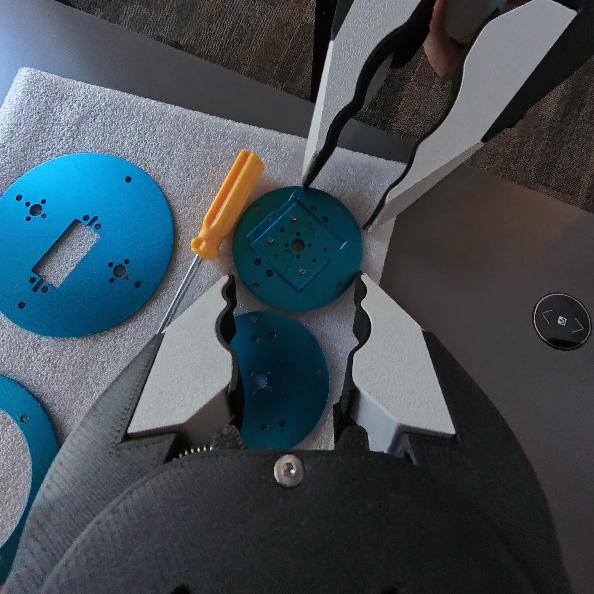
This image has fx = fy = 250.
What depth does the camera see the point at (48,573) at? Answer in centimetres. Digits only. 4.1
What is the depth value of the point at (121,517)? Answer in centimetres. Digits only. 4.4
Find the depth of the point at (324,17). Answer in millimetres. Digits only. 443
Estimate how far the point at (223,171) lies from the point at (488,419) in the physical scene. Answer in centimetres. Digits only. 18.1
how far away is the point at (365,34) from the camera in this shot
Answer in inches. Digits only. 4.3
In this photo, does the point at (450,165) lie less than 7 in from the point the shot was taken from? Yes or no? yes
